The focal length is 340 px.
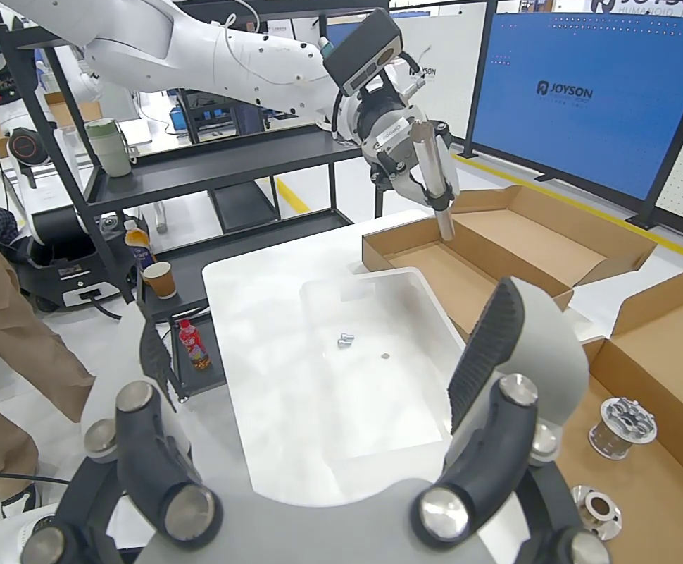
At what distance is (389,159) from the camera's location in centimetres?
34.5

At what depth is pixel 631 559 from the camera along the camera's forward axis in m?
0.33

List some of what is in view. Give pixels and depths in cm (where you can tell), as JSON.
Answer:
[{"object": "clear shallow plastic tray", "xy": [383, 431]}, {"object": "tiny flat disc", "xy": [386, 357], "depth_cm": 51.9}]

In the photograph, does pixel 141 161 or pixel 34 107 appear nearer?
pixel 34 107

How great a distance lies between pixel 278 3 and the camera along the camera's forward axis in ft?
2.38

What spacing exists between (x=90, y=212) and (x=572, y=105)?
2.61 metres

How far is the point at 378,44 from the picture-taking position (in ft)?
0.93

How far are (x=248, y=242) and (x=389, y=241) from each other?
718 millimetres

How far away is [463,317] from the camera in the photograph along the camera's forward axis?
569mm

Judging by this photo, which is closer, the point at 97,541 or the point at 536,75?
the point at 97,541

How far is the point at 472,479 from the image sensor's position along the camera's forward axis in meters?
0.07

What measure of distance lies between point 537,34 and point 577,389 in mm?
2857

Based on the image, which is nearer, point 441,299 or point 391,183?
point 391,183

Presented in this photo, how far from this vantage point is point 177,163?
3.308 ft

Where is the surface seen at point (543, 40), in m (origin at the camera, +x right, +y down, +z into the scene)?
(1.313, -1.559, 2.053)

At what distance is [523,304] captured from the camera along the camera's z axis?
8.6 centimetres

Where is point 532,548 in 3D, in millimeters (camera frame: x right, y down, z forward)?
(39, 55, 71)

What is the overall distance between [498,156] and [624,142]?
0.94m
